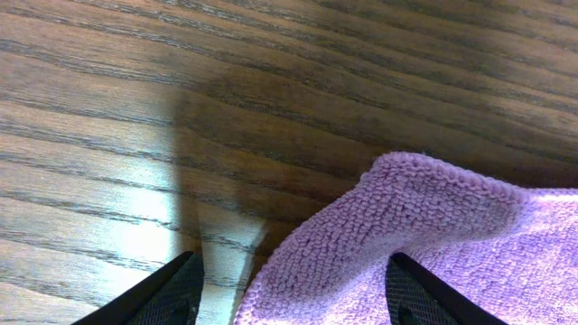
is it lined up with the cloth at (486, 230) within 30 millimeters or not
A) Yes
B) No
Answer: B)
